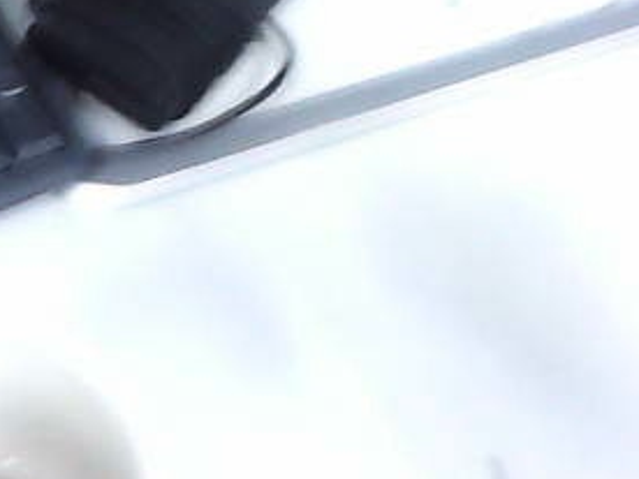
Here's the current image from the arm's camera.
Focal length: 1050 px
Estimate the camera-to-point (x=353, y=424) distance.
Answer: 34.3 cm
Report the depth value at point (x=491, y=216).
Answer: 40.3 cm
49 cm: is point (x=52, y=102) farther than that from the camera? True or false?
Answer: False
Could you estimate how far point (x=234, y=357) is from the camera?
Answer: 35.2 cm
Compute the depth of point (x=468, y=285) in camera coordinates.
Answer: 38.2 cm
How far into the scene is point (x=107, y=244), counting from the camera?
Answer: 37.2 cm
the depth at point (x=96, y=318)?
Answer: 35.2 cm
